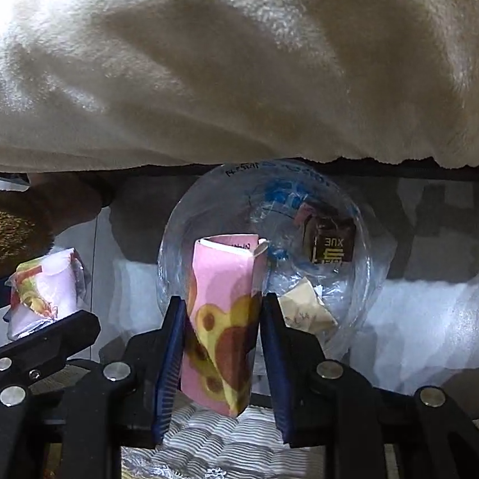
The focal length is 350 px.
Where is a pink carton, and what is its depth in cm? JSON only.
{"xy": [228, 264], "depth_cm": 10.3}
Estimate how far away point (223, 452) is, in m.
0.29
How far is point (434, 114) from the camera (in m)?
0.10
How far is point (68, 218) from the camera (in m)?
0.51
